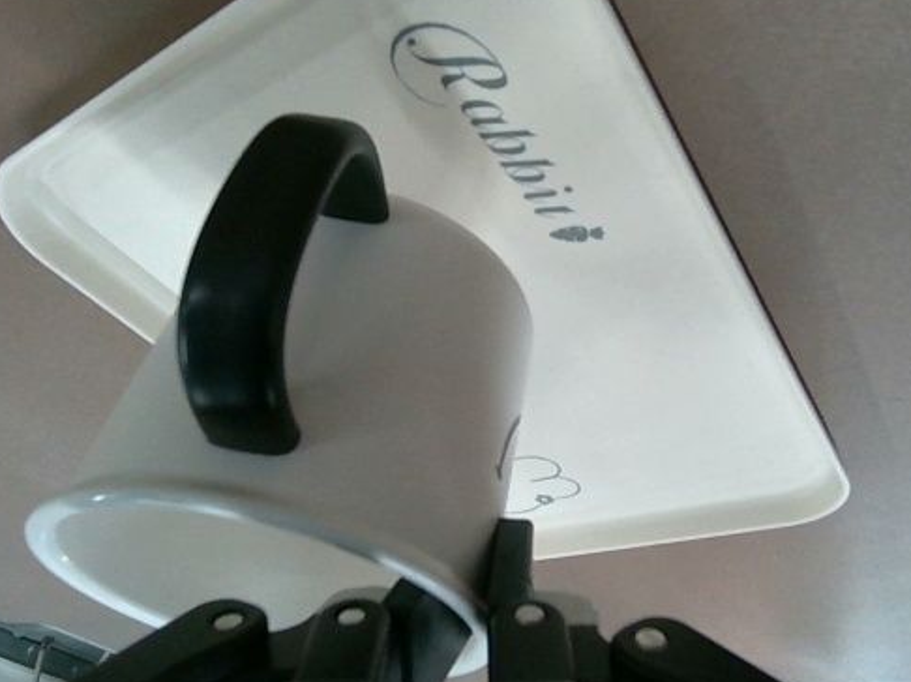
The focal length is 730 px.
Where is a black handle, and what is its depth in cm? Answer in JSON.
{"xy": [259, 278], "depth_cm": 11.3}
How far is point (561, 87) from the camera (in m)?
0.196
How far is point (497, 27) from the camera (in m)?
0.185
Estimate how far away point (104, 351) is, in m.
0.319
